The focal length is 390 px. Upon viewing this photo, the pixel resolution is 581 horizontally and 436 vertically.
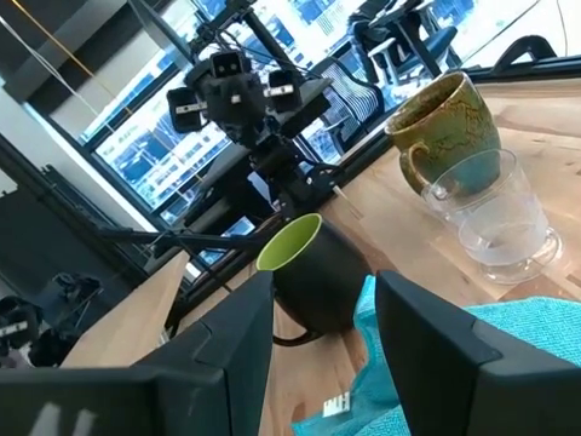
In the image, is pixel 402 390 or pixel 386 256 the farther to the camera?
pixel 386 256

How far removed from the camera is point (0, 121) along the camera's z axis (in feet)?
11.44

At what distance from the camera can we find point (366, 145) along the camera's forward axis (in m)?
0.81

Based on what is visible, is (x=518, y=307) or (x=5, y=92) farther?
(x=5, y=92)

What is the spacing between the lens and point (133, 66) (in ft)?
11.68

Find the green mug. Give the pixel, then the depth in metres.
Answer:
(309,285), 0.369 metres

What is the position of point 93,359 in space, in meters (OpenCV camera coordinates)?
(-0.200, 0.143, 0.397)

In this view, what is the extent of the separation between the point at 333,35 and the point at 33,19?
102.87 inches

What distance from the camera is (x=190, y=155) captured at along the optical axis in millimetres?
3646

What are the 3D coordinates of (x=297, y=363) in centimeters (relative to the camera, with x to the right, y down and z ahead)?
(0.7, 15.7, 42.1)

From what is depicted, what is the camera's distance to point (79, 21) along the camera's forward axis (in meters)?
3.43

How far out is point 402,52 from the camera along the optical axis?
3.38 m

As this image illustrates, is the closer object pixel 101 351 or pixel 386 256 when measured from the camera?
pixel 101 351

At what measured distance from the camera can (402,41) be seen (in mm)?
3274

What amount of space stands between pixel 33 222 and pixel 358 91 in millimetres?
2897

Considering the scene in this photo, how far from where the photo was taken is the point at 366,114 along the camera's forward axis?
10.193 ft

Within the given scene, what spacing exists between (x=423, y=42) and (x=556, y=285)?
3079mm

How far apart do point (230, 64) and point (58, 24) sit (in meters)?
3.75
